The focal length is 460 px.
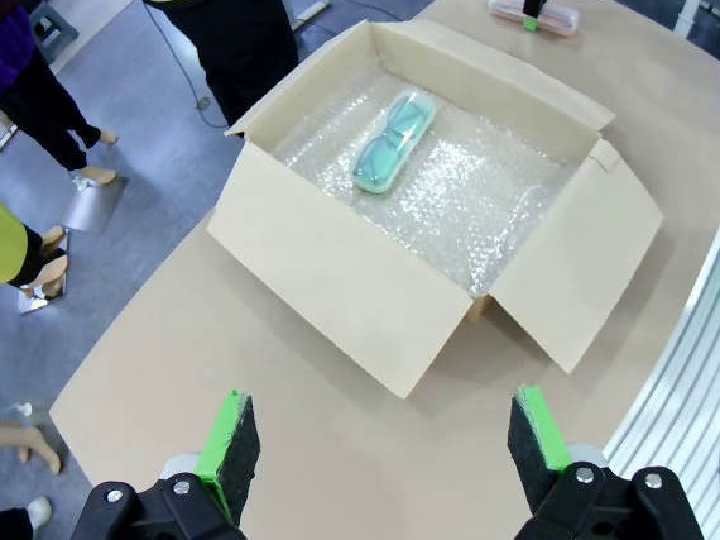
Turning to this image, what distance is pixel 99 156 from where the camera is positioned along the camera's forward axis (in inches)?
81.00

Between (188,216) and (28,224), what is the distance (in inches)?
42.67

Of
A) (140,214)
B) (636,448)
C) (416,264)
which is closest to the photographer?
(416,264)

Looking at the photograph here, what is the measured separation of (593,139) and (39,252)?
6.967 ft

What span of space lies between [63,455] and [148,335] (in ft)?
4.636

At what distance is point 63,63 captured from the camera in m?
2.552

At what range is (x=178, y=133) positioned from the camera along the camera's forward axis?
1.995 metres

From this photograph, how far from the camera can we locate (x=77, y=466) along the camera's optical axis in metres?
1.433

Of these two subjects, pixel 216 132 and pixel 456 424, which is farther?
pixel 216 132

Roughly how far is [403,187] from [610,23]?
536 millimetres

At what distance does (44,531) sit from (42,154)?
2019 mm

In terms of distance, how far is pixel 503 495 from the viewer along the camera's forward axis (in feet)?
1.430

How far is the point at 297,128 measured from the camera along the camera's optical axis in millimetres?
623

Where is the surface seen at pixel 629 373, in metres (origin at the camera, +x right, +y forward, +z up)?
(0.312, 0.459, -0.119)

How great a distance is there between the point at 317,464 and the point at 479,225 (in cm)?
34.2

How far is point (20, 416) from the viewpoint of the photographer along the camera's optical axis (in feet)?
5.062

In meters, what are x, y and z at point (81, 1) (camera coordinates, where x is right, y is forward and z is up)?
(-1.998, 2.450, 1.922)

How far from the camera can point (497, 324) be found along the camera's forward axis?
0.509 metres

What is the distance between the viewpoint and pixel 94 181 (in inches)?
75.24

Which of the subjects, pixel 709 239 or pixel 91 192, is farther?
pixel 91 192

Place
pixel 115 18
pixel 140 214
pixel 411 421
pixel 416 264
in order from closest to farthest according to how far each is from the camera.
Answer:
pixel 416 264
pixel 411 421
pixel 140 214
pixel 115 18

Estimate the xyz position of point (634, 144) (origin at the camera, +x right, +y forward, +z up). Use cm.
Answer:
(39.8, 56.7, 18.3)

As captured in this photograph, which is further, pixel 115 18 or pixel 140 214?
pixel 115 18
